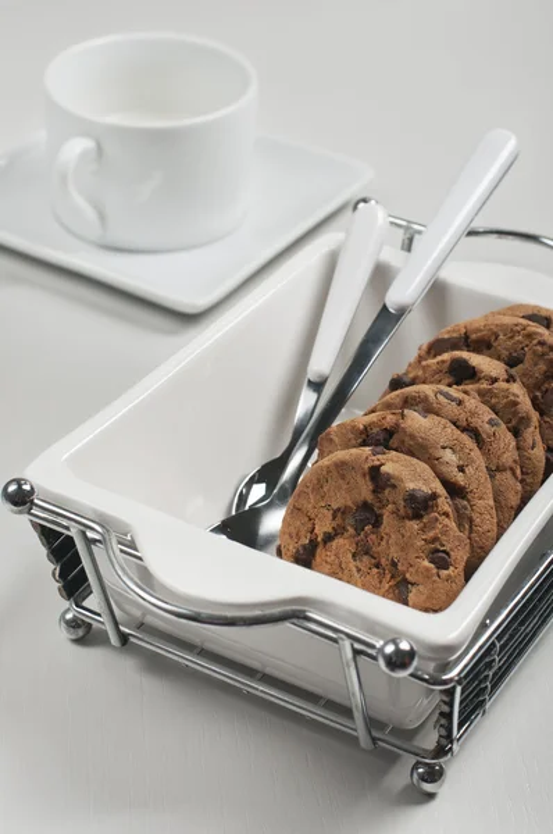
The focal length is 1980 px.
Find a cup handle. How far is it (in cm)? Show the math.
Position in the image: (68, 182)
Edge pixels: (70, 139), (89, 232)
Size in the image = √((89 − 70)² + (232 − 139)²) = 95 px
Physical size ≈ 3.7 cm
Depth = focal length × physical size ÷ size in the image = 1980 × 3.7 ÷ 95 = 77.1 cm
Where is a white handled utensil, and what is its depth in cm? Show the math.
Position in the image: (381, 327)
Edge pixels: (243, 544), (506, 131)
Size in the image = √((506 − 243)² + (544 − 131)²) = 490 px
Physical size ≈ 17.2 cm
Depth = focal length × physical size ÷ size in the image = 1980 × 17.2 ÷ 490 = 69.5 cm
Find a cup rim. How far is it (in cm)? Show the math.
Position in the image: (154, 35)
Edge pixels: (43, 74), (257, 82)
Size in the image = √((257 − 43)² + (82 − 74)²) = 214 px
Physical size ≈ 8.6 cm
Depth = focal length × physical size ÷ size in the image = 1980 × 8.6 ÷ 214 = 79.6 cm
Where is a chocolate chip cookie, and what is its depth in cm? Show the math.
Position in the image: (378, 527)
Edge pixels: (298, 487), (463, 571)
Size in the image = √((463 − 298)² + (571 − 487)²) = 185 px
Physical size ≈ 5.6 cm
Depth = focal length × physical size ÷ size in the image = 1980 × 5.6 ÷ 185 = 59.9 cm
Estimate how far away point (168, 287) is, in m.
0.780
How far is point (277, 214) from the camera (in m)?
0.831
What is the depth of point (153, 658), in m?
0.640
